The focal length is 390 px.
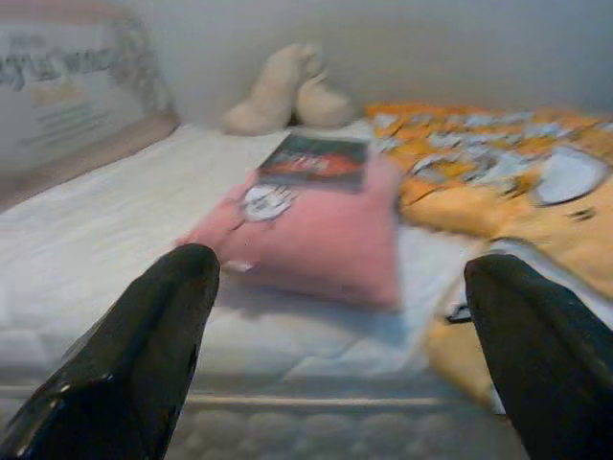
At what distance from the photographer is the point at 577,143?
99.1 centimetres

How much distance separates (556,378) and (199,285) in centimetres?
7.2

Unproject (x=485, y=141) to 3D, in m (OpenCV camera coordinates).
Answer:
(0.469, -0.243, 1.064)

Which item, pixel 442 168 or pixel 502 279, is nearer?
pixel 502 279

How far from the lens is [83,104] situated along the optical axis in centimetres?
107.8

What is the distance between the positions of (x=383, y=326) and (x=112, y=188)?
72.3 cm

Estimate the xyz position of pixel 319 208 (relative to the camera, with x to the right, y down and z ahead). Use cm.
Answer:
(0.9, -2.7, 47.2)

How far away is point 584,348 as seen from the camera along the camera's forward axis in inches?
2.45

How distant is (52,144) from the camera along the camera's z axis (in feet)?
3.145

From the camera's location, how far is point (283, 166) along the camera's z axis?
20.95 inches

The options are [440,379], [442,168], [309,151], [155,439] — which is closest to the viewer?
[155,439]

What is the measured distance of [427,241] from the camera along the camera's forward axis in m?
0.585

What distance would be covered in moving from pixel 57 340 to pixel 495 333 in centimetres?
53.0

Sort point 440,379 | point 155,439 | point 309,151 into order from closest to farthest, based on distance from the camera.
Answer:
point 155,439 → point 440,379 → point 309,151

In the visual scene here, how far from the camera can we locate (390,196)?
0.542 m

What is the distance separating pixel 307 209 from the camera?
1.544 ft

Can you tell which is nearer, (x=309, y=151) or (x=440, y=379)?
(x=440, y=379)

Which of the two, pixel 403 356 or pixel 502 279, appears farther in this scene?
pixel 403 356

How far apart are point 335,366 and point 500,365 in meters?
0.377

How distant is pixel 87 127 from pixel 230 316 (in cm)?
88.9

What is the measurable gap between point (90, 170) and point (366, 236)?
0.884 m

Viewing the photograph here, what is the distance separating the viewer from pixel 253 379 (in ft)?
1.472

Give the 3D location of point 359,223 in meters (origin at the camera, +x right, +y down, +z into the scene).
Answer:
(0.056, -0.008, 0.463)
